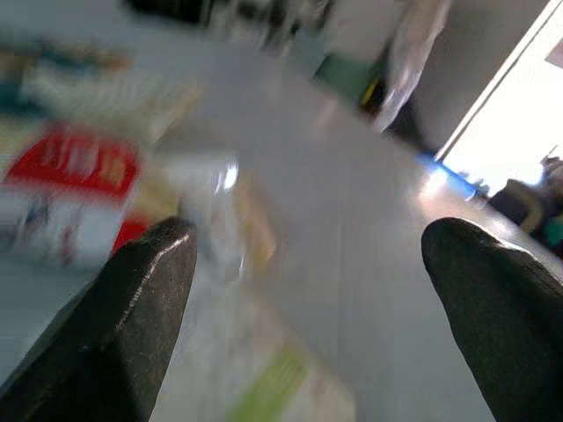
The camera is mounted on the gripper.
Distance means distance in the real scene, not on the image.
### Kindly provide the distance between the spot at pixel (x=145, y=295) and the spot at pixel (x=125, y=203).
Approx. 188 millimeters.

### Which is further off, the spot at pixel (x=127, y=154) or the spot at pixel (x=145, y=295)?
The spot at pixel (x=127, y=154).

### I wonder if the spot at pixel (x=328, y=264) is further away from the camera than the spot at pixel (x=86, y=267).
Yep.

### The spot at pixel (x=494, y=272) — depth?
Approx. 73 millimeters.

### Tell me the distance from the viewpoint to the spot at pixel (x=157, y=187).
Approx. 270 millimeters.

### Depth estimate for the spot at pixel (x=125, y=203), please.
Approx. 236 millimeters.

### Length of the straight line joining the spot at pixel (x=127, y=154) and the spot at pixel (x=494, y=272)?
Approx. 267 millimeters.

